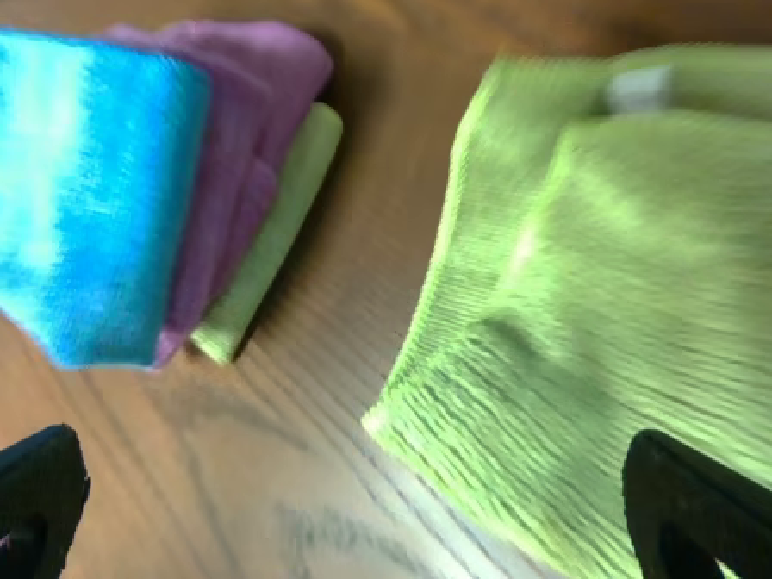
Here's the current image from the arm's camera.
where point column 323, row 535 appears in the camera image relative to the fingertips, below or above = Below
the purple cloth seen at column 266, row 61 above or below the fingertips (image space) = Above
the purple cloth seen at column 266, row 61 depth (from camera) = 25.8 centimetres
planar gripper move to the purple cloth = Left: 3.8 centimetres and up: 5.0 centimetres
